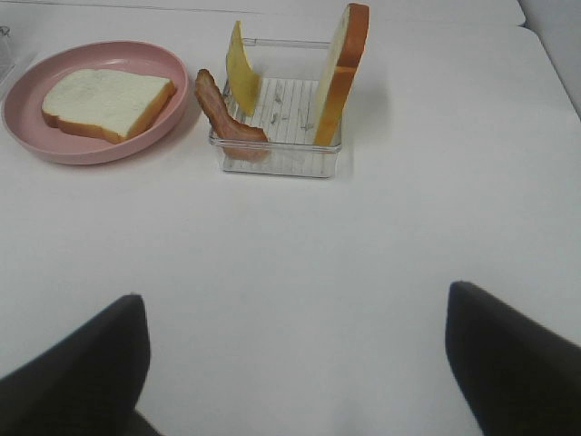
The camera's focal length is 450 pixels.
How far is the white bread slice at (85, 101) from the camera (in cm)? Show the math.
Actual span ≈ 13.2 cm
Opposite edges: (45, 95), (158, 113)
Apparent span = √((158 - 45)² + (113 - 95)²) = 114 px
Depth = focal length · actual span / apparent span = 450 · 13.2 / 114 = 52.1 cm
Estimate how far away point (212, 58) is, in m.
0.620
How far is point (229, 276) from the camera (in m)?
0.404
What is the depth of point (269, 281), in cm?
40.1
